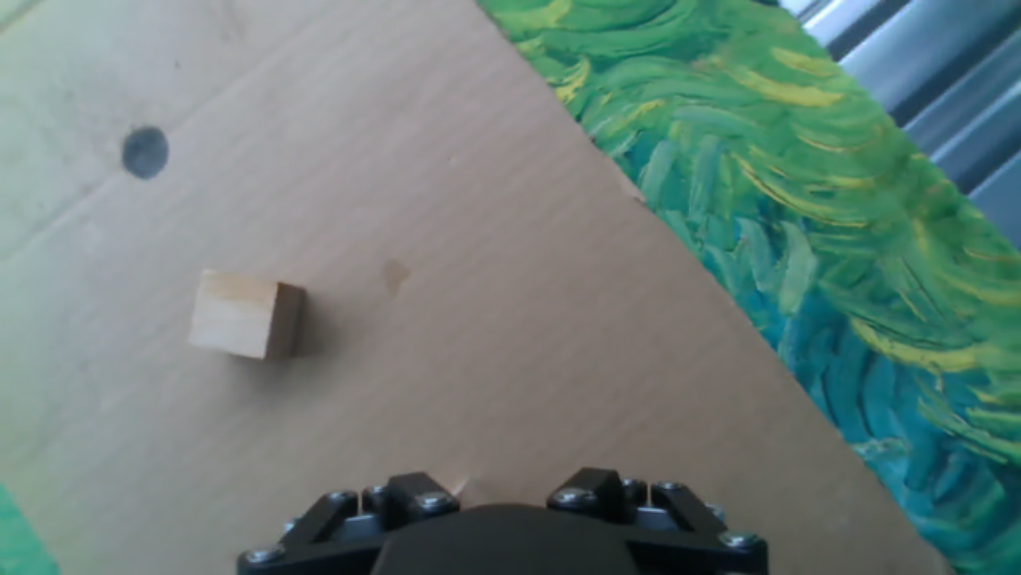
Operator: Is the breadth of the wooden block at x=246, y=305 smaller than 16mm?
a) Yes
b) No
Robot: b
Operator: Looking at the picture, what's the actual width of the small stain at x=147, y=146?
a) 89mm
b) 21mm
c) 43mm
Robot: b
Operator: How far does the green painted cloth at x=867, y=269 lie from the point of view of this shot?
a) 175mm
b) 308mm
Robot: b
Operator: How far are the green painted cloth at x=867, y=269 and the small stain at x=147, y=146 from each other?
a) 618mm
b) 315mm
c) 160mm
Robot: b
